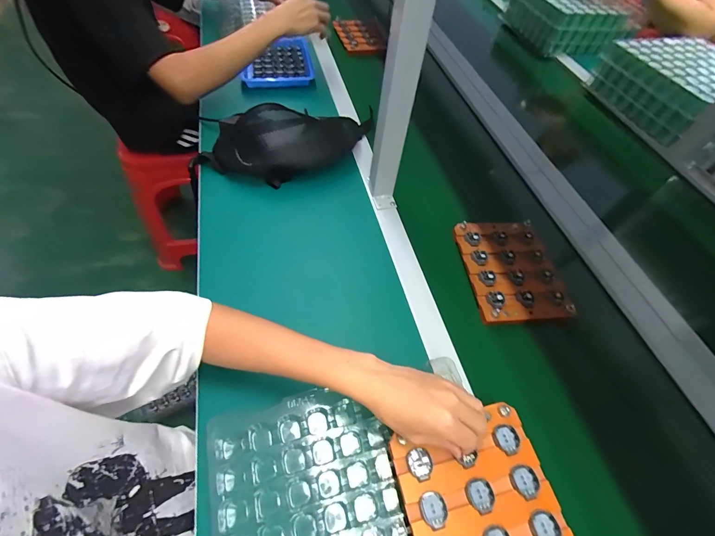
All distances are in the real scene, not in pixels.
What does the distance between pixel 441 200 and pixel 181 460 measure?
0.56m

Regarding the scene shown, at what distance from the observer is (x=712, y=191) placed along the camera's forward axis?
765 millimetres

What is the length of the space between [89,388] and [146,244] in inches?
52.96

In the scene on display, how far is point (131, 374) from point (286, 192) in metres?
0.40

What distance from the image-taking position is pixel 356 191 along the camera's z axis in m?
0.62

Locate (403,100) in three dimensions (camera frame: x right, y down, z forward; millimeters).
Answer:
(66, -242, 489)

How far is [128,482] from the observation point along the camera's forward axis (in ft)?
1.12

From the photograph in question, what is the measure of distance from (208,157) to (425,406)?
576 millimetres

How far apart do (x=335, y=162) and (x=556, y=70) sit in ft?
3.15

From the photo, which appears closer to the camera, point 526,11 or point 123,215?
point 526,11

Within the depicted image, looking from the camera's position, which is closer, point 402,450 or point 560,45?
point 402,450

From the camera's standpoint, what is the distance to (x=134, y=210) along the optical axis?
54.35 inches

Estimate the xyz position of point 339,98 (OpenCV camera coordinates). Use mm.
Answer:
(-58, -536, 1075)

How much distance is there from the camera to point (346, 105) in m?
1.09

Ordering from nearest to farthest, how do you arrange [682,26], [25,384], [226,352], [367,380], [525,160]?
[25,384]
[367,380]
[226,352]
[525,160]
[682,26]

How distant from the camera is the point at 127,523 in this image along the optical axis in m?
0.34

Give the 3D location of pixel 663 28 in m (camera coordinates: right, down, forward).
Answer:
(0.914, -0.716, 1.013)

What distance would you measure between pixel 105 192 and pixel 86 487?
4.722 feet

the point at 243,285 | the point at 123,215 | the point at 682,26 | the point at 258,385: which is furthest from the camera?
the point at 123,215

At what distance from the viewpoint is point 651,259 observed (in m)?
0.90

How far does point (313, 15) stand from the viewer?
760 mm

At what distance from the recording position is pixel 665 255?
87.5 cm

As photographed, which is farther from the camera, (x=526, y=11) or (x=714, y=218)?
(x=526, y=11)
